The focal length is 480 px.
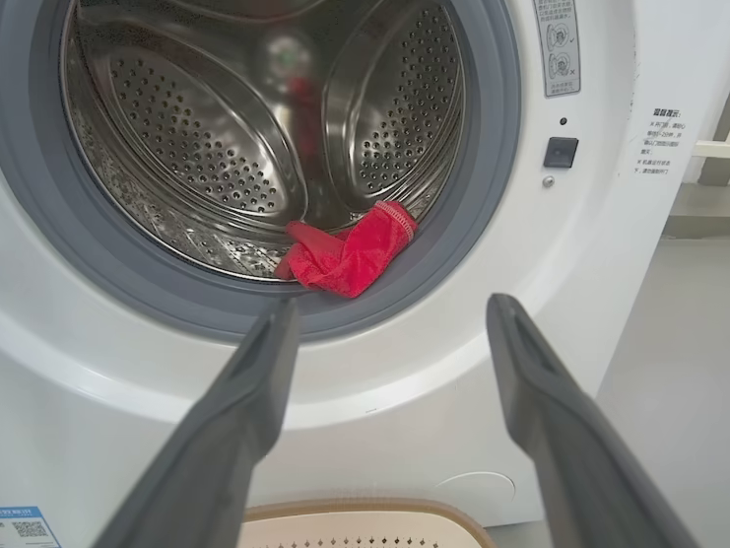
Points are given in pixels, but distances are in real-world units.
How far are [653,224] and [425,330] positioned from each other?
197 mm

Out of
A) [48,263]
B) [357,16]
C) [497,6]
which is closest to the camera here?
[497,6]

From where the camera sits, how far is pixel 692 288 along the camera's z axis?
3.353 feet

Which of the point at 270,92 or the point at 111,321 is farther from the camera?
the point at 270,92

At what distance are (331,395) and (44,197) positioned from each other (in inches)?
10.36

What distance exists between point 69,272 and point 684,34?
1.430ft

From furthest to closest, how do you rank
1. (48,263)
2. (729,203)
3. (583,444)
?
(729,203)
(48,263)
(583,444)

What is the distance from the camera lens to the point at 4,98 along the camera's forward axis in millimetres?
270

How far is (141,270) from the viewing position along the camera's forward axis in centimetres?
35.9

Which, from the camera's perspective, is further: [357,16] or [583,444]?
[357,16]

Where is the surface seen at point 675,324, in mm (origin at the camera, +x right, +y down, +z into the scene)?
(618, 103, 916)

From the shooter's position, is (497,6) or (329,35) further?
(329,35)

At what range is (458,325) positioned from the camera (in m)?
0.40

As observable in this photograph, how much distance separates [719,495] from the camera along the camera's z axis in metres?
0.60

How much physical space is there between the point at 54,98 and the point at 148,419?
24.9 cm

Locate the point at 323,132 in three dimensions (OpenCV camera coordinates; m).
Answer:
(-0.058, -0.201, 0.668)

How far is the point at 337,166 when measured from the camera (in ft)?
2.25

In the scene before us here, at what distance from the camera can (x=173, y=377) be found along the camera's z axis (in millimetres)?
401

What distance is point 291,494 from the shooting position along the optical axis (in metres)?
0.47

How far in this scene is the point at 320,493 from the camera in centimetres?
47.1

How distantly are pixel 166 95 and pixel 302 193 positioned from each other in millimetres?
223

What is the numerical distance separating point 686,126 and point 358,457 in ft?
1.25

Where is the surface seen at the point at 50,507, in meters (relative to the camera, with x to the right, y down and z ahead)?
(-0.278, 0.207, 0.444)
